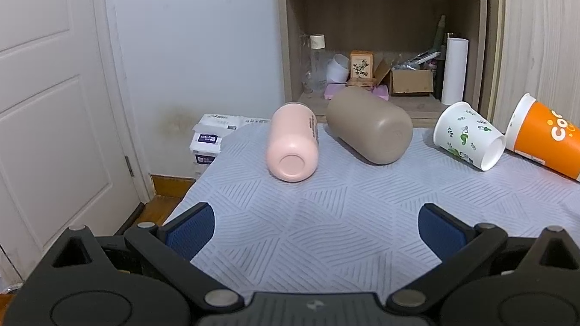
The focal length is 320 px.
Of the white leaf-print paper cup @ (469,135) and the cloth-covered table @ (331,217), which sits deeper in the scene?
white leaf-print paper cup
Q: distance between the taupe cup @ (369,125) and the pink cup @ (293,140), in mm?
90
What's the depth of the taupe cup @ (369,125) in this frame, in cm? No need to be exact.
37
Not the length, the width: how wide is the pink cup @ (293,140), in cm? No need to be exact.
6
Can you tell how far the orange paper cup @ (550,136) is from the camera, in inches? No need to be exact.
13
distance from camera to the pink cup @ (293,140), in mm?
346
